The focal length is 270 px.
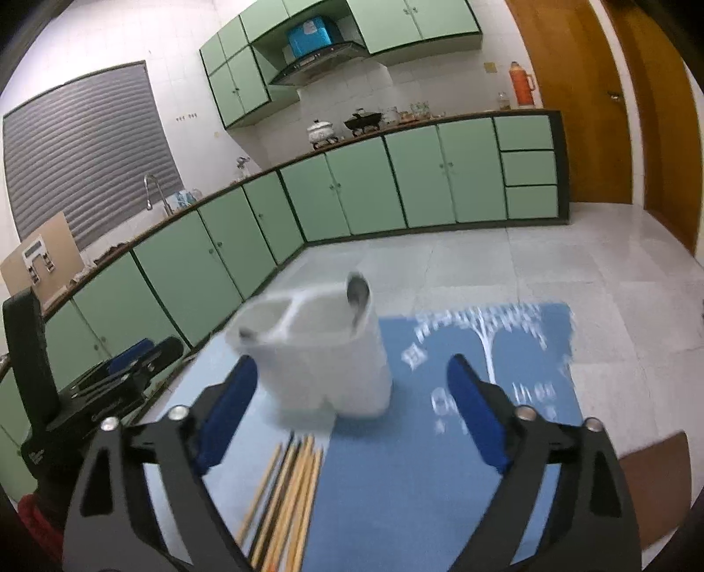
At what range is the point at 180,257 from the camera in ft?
4.313

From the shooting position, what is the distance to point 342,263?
72.96 inches

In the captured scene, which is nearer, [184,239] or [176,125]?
[184,239]

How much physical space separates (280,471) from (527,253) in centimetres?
153.8

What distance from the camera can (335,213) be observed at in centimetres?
209.0

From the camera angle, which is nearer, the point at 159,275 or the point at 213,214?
the point at 159,275

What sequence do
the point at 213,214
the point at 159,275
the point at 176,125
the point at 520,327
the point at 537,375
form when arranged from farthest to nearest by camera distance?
the point at 176,125
the point at 213,214
the point at 159,275
the point at 520,327
the point at 537,375

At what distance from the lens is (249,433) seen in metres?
0.278

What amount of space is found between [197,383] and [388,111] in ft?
6.205

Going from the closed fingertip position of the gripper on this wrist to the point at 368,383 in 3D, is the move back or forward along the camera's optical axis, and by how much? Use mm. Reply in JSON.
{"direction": "forward", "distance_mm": 105}

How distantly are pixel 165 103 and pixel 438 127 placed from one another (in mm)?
2215

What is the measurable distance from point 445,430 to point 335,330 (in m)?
0.144

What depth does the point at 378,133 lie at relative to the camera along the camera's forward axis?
157.9 centimetres

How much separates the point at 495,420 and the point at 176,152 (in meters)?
2.497

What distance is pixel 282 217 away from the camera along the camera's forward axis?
6.913 feet

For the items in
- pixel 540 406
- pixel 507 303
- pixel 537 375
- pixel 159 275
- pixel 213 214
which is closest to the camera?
pixel 540 406

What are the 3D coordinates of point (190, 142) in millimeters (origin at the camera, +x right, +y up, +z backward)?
(-1416, 1263, -1777)

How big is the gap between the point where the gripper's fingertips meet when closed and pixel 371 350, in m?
0.093

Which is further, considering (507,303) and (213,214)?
(213,214)

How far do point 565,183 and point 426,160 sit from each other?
0.954 metres

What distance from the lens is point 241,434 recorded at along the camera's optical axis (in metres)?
0.278

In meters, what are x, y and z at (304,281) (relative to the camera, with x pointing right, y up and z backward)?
(-0.333, 0.041, -1.816)

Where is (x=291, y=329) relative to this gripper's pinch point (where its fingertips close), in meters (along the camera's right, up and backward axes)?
(-0.056, 0.000, -0.102)

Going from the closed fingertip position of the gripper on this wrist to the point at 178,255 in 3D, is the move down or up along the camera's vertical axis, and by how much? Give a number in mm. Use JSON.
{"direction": "up", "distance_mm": 221}

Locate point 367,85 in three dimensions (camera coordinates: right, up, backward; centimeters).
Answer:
(11.7, 170.6, -180.9)

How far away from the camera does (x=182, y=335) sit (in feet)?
4.373

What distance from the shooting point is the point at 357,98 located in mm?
1916
